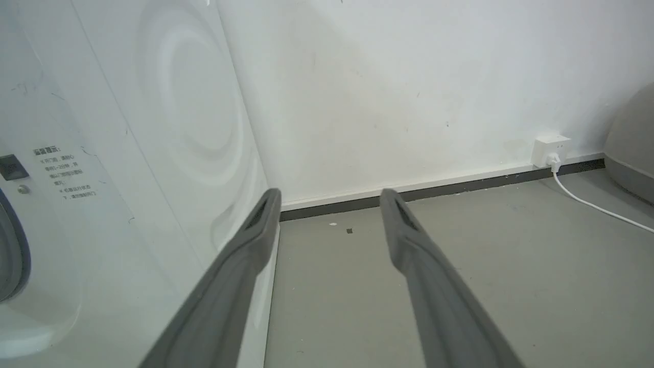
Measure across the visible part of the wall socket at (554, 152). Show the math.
Actual size ≈ 10.1 cm
Endpoints: (533, 147), (566, 155)
Size in the image = √((566 - 533)² + (155 - 147)²) = 34 px
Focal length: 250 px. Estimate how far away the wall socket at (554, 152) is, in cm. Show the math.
Depth = focal length · actual size / size in the image = 250 · 10.1 / 34 = 74.3 cm
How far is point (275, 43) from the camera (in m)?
0.61
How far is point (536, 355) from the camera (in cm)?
42.7
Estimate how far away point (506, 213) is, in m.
0.74
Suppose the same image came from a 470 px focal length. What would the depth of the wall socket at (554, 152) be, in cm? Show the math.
Depth = focal length · actual size / size in the image = 470 · 10.1 / 34 = 139.6 cm
